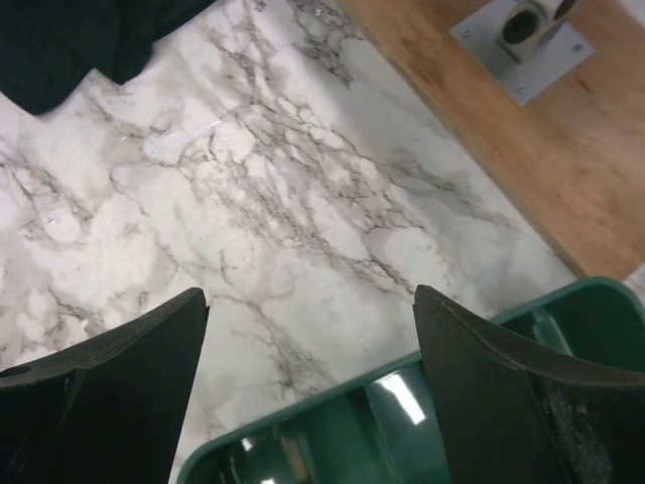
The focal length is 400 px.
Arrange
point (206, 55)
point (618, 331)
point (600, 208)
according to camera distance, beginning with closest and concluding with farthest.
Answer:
1. point (618, 331)
2. point (600, 208)
3. point (206, 55)

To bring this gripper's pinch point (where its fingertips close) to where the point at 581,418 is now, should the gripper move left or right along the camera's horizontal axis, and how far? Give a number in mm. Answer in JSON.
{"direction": "right", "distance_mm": 41}

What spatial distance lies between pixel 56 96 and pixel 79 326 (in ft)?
0.702

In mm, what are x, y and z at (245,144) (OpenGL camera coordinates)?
(-72, 90, -359)

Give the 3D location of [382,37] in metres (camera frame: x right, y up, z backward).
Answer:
(0.055, 0.197, -0.375)

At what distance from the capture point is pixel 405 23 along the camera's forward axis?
378mm

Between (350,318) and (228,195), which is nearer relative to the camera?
(350,318)

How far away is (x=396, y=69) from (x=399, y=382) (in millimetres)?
285

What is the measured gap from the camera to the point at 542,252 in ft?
1.119

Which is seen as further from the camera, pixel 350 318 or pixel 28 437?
pixel 350 318

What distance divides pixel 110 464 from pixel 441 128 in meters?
0.357

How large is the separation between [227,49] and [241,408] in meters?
0.326

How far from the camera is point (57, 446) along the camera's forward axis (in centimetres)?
6.8

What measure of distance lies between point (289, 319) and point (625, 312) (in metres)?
0.237

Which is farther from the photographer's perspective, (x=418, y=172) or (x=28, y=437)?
(x=418, y=172)

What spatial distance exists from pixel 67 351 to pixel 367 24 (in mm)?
387

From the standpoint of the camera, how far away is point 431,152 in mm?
360

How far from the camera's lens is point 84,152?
0.354 metres

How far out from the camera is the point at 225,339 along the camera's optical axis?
320 mm

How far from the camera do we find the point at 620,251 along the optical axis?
33.0cm

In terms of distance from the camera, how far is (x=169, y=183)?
1.145 feet

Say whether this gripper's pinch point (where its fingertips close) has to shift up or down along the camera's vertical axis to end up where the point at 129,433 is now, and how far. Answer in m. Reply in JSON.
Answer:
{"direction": "down", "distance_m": 0.024}

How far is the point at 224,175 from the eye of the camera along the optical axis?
35.1cm

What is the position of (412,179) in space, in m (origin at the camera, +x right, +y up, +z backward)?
(0.078, 0.057, -0.354)

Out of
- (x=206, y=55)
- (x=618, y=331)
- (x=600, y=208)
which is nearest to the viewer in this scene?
(x=618, y=331)

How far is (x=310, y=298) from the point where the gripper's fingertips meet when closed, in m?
0.181

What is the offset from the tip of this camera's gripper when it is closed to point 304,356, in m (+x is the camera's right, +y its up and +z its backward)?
(-0.010, -0.071, -0.169)
